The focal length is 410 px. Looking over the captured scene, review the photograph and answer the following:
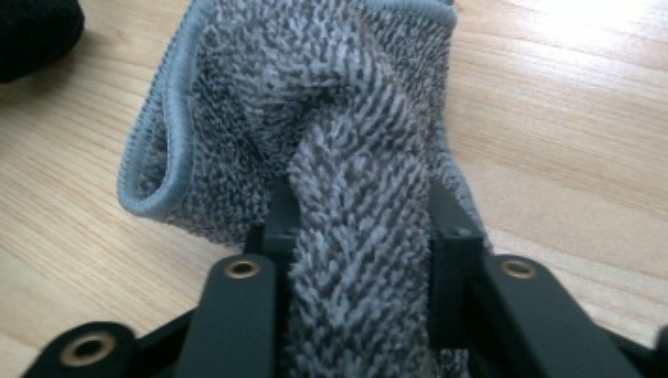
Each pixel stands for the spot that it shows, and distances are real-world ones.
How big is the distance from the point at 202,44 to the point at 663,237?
0.130 meters

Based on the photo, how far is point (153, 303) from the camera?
0.123m

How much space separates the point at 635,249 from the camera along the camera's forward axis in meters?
0.114

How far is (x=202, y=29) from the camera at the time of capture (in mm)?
85

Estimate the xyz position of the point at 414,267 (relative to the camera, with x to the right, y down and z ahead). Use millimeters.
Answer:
(14, 13, 70)

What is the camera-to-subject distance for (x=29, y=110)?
16.4 cm

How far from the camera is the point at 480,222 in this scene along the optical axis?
0.122 metres

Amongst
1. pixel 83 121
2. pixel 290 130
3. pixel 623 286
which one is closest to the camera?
pixel 290 130

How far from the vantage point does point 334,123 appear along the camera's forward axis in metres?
0.077

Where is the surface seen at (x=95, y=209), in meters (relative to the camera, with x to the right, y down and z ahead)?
(-0.083, 0.007, 0.140)

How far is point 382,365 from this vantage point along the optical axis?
6.4 cm

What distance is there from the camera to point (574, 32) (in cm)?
14.8

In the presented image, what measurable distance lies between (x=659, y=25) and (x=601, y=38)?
20 millimetres

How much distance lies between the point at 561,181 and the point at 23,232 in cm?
17.9

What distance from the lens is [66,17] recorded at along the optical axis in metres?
0.156

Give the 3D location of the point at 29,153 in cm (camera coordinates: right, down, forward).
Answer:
(-11.8, -1.4, 15.4)

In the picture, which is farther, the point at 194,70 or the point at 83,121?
the point at 83,121

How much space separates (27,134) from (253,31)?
13.1 centimetres

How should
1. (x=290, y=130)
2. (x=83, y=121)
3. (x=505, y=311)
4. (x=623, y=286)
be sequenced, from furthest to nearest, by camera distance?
(x=83, y=121)
(x=623, y=286)
(x=290, y=130)
(x=505, y=311)

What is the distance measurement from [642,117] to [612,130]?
0.011 meters

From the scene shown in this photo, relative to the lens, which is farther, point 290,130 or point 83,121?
point 83,121

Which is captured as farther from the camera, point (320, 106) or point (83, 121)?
point (83, 121)

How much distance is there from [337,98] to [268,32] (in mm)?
20
